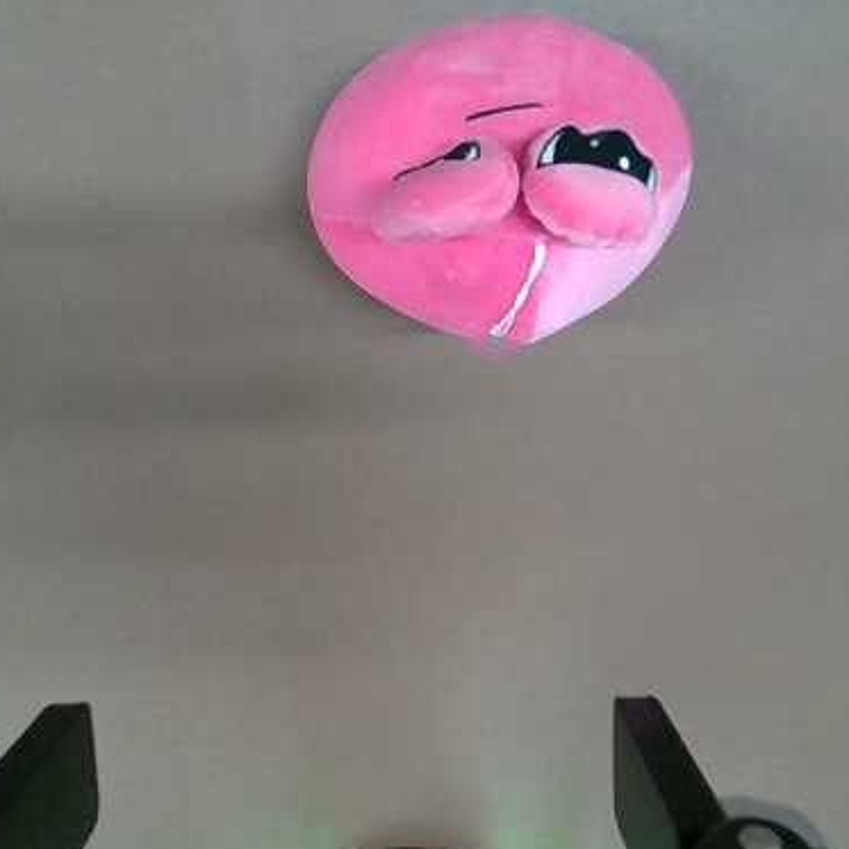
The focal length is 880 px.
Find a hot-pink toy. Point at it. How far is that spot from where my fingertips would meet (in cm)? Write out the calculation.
Where the fingertips would meet: at (354, 715), depth: about 16.4 cm
Hot-pink toy: at (501, 169), depth: about 33.7 cm
Forward = object depth - fingertip depth = 33.7 - 16.4 = 17.3 cm
Right of the fingertips: about 4.5 cm
Down from the fingertips: about -14.6 cm
Total distance = sqrt(forward^2 + right^2 + down^2) = sqrt(17.3^2 + 4.5^2 + (-14.6)^2) = 23.1 cm
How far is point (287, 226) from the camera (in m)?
0.522
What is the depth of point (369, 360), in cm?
54.9
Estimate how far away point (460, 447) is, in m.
0.568
